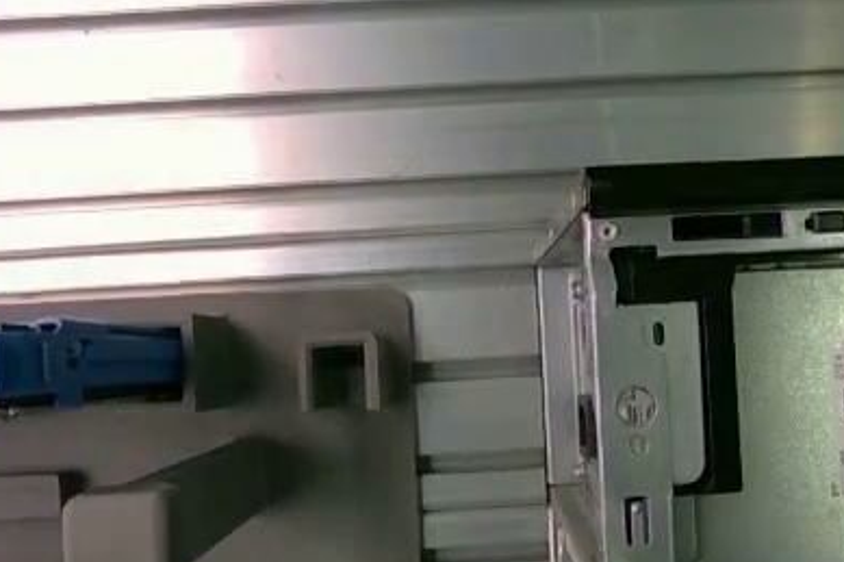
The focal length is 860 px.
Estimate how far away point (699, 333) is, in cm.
20.2
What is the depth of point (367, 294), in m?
0.365
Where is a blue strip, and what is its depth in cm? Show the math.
Position in the image: (83, 361)
Opposite edges: (76, 321), (81, 405)
Size in pixels = √((81 − 76)² + (405 − 321)²) = 84 px
Actual size ≈ 2.4 cm
Distance = focal length × actual size / size in pixels = 860 × 2.4 / 84 = 24.6 cm
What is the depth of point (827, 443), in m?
0.213
